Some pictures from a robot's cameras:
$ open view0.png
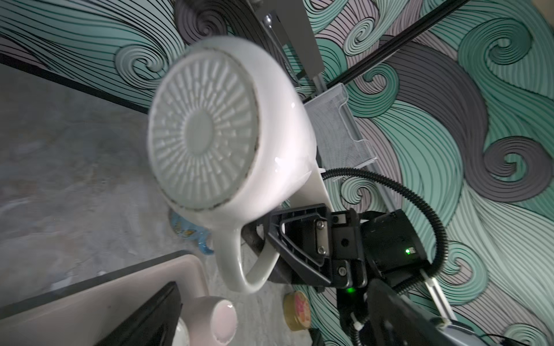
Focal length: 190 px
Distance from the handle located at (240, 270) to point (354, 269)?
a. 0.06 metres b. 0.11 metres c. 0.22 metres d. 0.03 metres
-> b
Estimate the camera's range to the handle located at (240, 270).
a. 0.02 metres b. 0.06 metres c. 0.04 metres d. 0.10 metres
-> d
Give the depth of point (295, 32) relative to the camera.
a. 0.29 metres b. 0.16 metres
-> a
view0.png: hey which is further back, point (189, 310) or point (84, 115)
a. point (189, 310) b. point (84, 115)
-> b
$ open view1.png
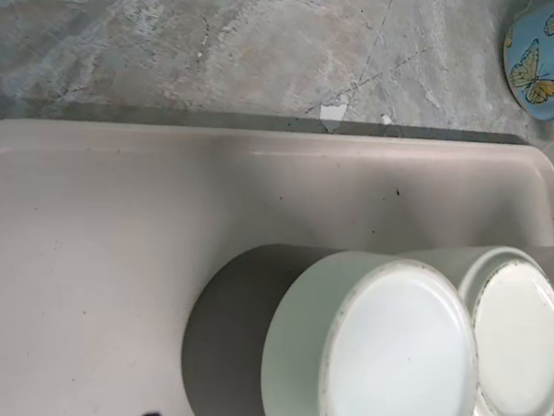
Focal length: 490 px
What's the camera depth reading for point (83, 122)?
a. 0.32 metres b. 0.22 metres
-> b
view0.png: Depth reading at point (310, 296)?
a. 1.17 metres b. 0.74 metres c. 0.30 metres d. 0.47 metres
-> b
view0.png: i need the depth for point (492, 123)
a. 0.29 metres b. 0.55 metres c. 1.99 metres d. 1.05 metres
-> b
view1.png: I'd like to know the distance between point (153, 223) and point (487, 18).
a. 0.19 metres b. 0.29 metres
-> b
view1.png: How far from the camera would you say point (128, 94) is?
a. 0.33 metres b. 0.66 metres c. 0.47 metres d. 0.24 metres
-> d
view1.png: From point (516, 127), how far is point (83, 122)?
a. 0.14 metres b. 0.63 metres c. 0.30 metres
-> c
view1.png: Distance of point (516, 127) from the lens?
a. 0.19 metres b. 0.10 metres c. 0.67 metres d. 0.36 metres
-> d
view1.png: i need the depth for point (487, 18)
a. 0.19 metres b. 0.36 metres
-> b
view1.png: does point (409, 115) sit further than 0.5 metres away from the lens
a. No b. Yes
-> a
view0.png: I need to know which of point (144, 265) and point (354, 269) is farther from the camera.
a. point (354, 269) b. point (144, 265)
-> b
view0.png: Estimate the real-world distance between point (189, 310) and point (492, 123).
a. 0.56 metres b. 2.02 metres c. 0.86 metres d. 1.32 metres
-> c
